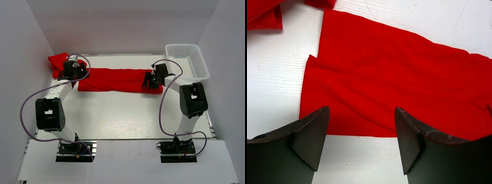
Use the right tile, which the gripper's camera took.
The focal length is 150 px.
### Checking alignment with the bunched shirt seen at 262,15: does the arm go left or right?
left

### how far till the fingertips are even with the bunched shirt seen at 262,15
~12.6 centimetres

